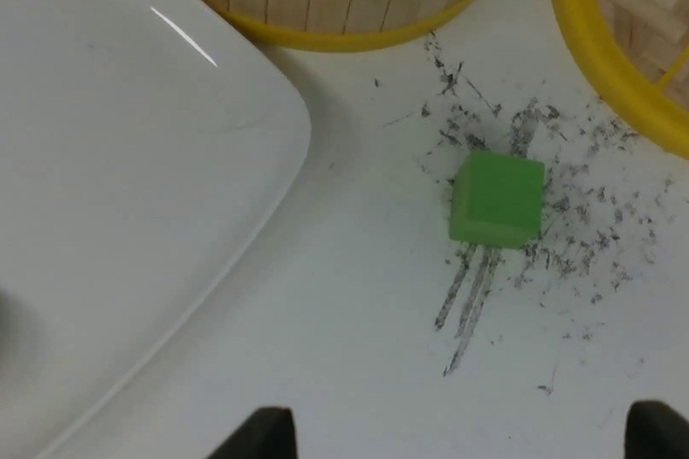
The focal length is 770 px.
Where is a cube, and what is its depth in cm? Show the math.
Location: (499, 180)
Endpoints: (492, 245), (503, 155)
Size in pixels = sqrt((503 - 492)^2 + (245 - 155)^2) = 91 px
Physical size: about 4.4 cm
Depth = focal length * physical size / size in pixels = 770 * 4.4 / 91 = 37.2 cm
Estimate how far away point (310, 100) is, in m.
0.381
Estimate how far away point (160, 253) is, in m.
0.341
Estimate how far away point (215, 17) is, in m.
0.355
